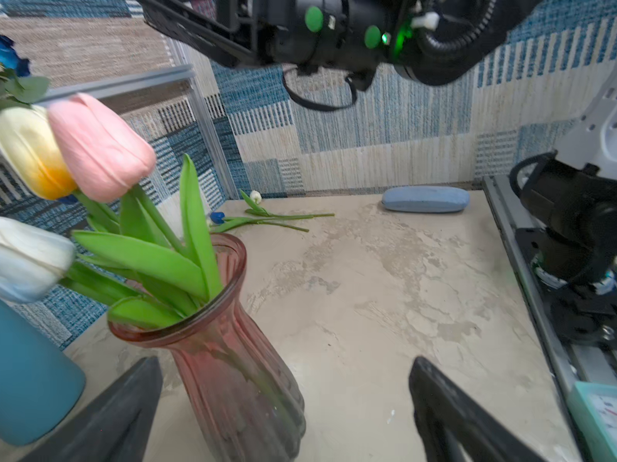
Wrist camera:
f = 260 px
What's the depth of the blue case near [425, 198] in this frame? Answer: About 21.7 inches.
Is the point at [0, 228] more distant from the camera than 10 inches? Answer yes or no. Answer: no
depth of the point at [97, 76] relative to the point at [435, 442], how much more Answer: Around 16.7 inches, I think.
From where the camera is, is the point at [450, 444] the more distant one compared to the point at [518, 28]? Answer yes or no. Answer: no
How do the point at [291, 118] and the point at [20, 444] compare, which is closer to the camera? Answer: Going with the point at [20, 444].
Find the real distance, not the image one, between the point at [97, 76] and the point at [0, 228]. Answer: It comes to 24.1 inches.
